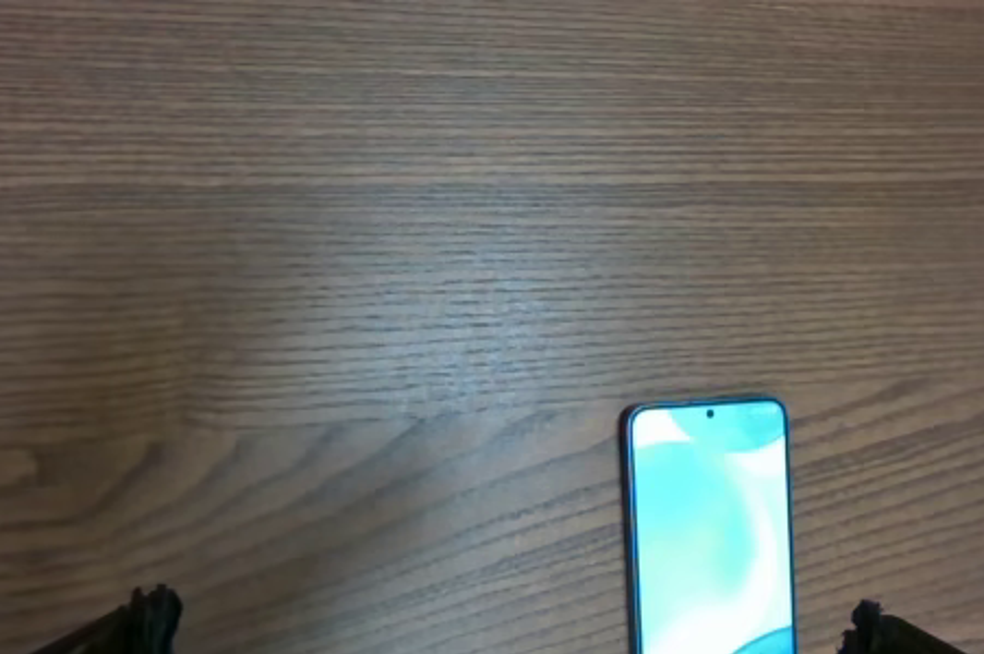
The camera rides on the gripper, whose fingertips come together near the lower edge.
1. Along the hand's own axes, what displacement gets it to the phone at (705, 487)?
79 mm to the right; 94 mm down; 179 mm forward
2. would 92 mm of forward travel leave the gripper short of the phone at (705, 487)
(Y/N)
Y
